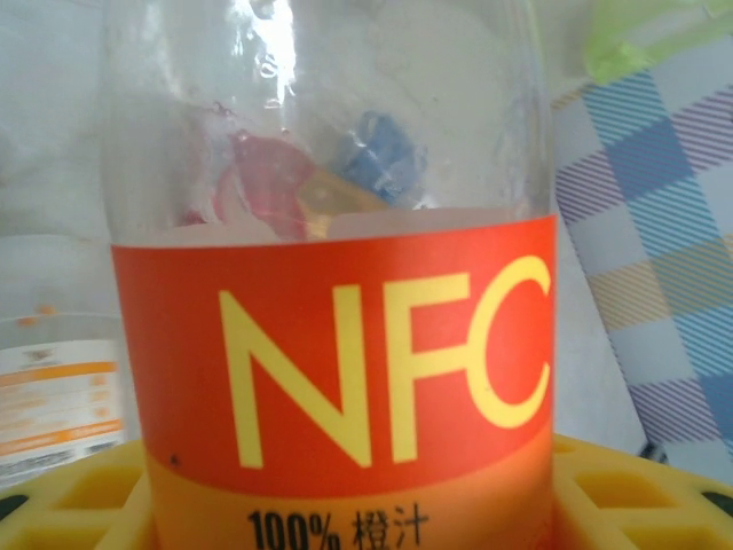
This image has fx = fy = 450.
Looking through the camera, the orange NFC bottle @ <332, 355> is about 5cm away.
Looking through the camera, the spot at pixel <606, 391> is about 59cm away.
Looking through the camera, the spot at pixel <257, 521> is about 5cm away.
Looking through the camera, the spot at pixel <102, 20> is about 27cm away.
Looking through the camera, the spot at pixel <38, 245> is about 17cm away.
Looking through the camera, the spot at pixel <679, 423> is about 64cm away.
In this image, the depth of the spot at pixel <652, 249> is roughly 64cm.
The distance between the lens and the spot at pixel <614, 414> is 59cm.
